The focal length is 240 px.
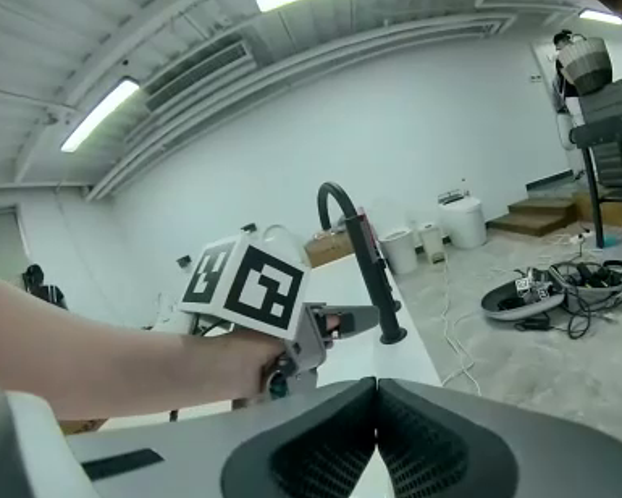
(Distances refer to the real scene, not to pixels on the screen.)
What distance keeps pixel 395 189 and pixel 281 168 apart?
6.335 feet

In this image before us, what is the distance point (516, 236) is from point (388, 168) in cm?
226.9

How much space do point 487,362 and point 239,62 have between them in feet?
14.485

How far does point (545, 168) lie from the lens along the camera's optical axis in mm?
3218

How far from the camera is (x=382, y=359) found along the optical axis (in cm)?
49.7

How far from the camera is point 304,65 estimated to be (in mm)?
3306

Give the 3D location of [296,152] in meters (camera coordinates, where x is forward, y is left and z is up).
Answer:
(4.033, 0.282, 1.597)

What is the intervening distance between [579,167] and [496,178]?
86.60 inches

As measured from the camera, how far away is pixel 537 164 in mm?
3241

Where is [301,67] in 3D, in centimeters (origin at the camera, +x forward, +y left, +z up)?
(332.1, 27.5, 275.3)

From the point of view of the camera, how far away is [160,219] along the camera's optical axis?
4756 millimetres

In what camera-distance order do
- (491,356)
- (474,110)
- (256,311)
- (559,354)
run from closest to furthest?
(256,311) < (559,354) < (491,356) < (474,110)

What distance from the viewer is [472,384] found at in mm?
1079

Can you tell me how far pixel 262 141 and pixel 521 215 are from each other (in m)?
4.478

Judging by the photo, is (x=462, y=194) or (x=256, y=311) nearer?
(x=256, y=311)

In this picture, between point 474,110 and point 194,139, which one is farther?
point 194,139

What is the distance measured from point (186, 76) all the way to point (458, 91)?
14.322 feet

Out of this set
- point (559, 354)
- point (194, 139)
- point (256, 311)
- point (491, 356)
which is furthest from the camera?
point (194, 139)

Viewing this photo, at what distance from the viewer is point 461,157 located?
3532mm

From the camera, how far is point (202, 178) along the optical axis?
443.5cm

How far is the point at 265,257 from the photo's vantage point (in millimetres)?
261

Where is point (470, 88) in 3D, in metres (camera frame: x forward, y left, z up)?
(3.278, -2.679, 2.932)

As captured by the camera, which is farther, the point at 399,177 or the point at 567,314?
the point at 399,177
